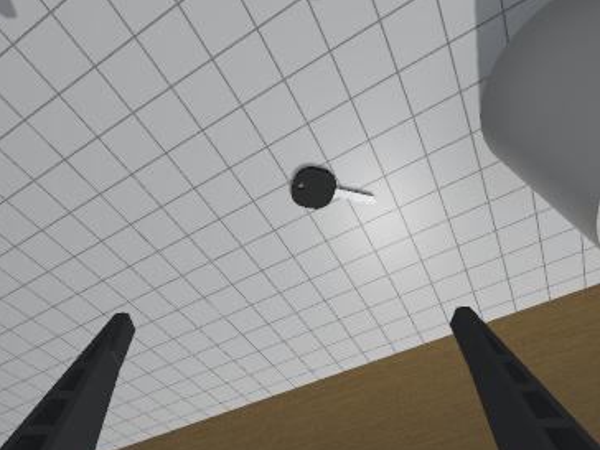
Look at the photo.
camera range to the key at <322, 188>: 9 inches
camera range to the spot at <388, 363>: 63 inches
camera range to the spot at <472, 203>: 9 inches
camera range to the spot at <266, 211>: 9 inches
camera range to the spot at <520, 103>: 7 inches
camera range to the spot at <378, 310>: 11 inches
